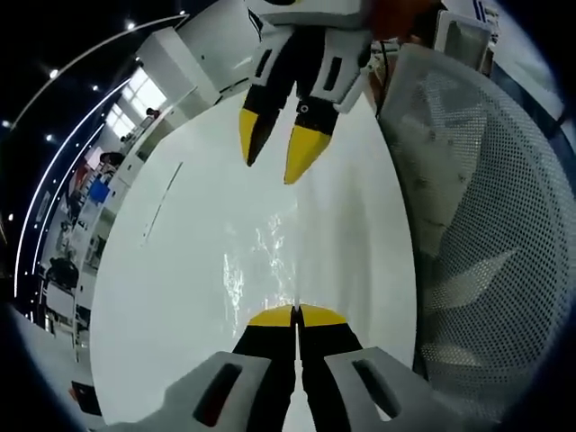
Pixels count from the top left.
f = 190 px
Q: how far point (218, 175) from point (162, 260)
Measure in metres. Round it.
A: About 0.23 metres apart.
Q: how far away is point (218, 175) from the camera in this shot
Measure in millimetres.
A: Close to 399 millimetres.
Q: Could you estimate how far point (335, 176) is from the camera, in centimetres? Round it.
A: Its depth is about 27 centimetres.
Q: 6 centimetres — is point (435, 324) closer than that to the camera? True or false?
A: False.
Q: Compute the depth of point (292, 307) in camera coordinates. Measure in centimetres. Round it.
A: It's about 11 centimetres away.
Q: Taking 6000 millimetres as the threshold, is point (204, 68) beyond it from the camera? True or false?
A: False.
